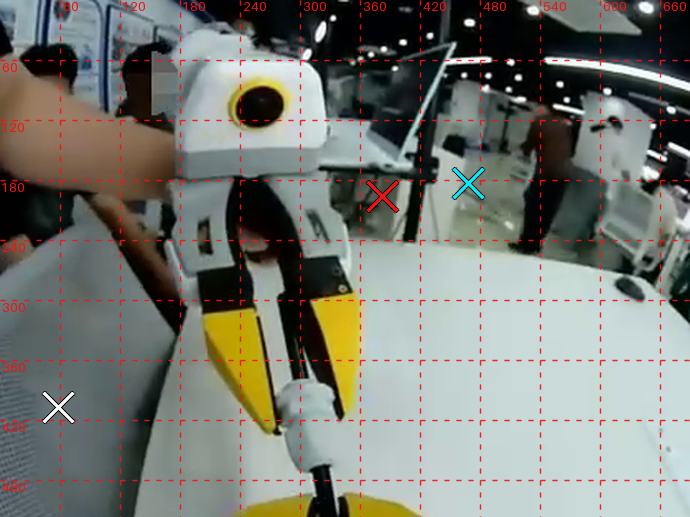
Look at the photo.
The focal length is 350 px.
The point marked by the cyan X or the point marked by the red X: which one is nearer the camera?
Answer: The point marked by the red X
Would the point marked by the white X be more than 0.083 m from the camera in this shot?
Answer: Yes
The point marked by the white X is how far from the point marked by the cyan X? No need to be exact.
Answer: 5.1 m
